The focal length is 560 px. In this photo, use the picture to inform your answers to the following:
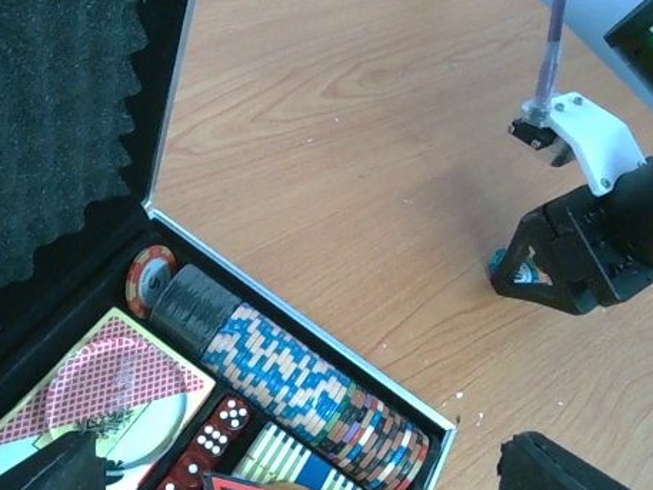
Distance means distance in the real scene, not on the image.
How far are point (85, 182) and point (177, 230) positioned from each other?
6.2 cm

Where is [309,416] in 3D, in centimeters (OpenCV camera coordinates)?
(-0.8, 8.3, 26.8)

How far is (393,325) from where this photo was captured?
1.176ft

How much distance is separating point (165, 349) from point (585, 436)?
273 mm

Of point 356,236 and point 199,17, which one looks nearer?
point 356,236

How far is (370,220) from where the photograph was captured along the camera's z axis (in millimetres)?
398

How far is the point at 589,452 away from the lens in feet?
1.179

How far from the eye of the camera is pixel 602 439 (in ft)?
1.206

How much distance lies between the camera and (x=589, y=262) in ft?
1.020

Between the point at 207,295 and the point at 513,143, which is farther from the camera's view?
the point at 513,143

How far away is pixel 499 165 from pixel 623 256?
176 mm

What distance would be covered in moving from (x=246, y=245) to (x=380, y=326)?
0.099 meters

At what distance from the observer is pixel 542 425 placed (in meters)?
0.358

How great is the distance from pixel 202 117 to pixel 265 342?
193mm

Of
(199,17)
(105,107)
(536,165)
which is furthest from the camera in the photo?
(536,165)

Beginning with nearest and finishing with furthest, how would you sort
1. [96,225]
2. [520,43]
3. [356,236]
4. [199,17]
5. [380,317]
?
[96,225]
[380,317]
[356,236]
[199,17]
[520,43]

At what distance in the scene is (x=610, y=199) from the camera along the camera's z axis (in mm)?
320

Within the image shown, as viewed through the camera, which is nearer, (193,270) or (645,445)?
(193,270)

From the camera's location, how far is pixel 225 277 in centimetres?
30.3

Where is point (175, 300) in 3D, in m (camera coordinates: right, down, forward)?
(-0.076, 0.028, 0.276)

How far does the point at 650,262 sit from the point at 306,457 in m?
0.215

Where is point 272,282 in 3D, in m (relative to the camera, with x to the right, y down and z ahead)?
(-0.034, 0.023, 0.345)

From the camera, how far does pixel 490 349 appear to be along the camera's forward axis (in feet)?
1.231
